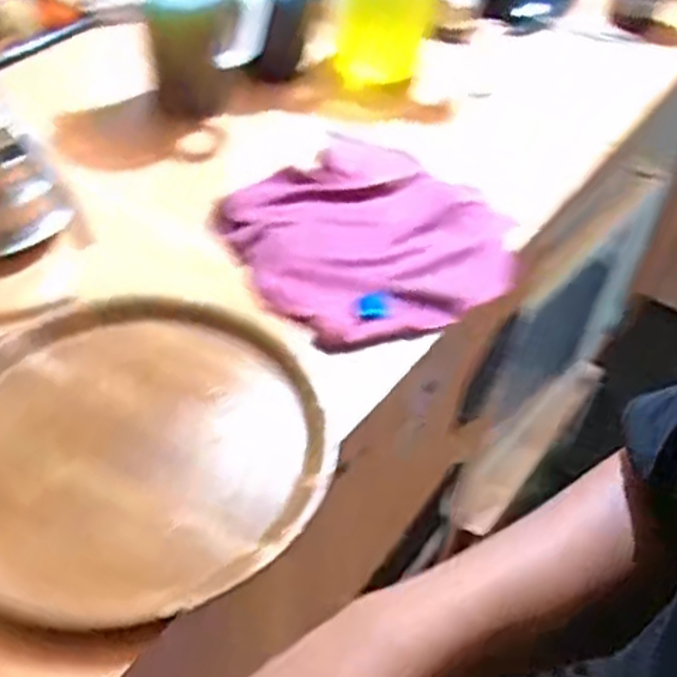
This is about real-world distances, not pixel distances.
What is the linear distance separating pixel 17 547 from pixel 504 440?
3.292ft

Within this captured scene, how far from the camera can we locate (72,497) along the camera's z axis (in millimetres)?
590

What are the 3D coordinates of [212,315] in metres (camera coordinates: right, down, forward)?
(-0.108, -0.020, 0.716)

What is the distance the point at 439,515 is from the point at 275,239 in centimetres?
71.9

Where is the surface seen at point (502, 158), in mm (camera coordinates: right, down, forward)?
(279, -305, 1414)

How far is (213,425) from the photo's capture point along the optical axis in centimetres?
64.1

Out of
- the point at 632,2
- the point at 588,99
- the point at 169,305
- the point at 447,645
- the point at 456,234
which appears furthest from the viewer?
the point at 588,99

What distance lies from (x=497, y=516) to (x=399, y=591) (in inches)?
40.53

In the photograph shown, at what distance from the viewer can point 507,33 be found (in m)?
1.157

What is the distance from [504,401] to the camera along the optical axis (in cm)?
159.8

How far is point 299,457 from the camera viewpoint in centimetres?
61.4

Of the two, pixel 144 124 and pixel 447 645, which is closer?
pixel 447 645

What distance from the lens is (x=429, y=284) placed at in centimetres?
76.6

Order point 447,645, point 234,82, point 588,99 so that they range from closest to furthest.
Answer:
point 447,645
point 234,82
point 588,99

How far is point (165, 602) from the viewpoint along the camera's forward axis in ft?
1.728

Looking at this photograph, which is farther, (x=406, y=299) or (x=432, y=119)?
(x=432, y=119)

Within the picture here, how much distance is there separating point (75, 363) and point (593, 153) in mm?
1057

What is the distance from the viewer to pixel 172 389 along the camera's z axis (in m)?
0.665

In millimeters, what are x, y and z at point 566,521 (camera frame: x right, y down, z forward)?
(113, 90, 414)

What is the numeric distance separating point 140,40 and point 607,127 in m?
0.805

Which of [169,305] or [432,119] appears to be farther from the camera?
[432,119]

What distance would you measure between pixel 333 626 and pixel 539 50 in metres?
1.047

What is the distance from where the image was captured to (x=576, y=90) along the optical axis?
1290 millimetres
